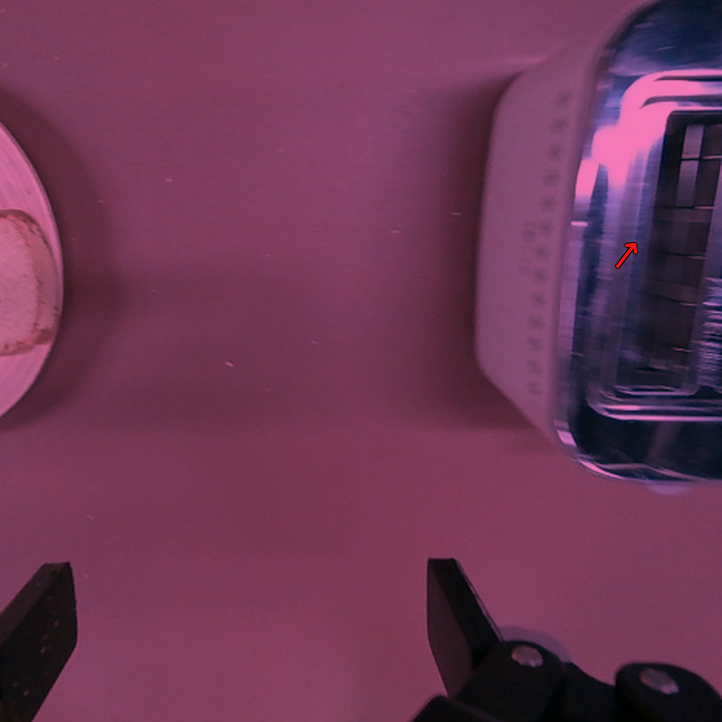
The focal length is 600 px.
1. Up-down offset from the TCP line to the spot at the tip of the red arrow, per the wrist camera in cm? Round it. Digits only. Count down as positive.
-10
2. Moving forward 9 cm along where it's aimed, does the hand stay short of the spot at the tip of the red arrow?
yes
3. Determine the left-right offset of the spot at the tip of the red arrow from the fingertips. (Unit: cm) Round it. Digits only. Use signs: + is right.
+18
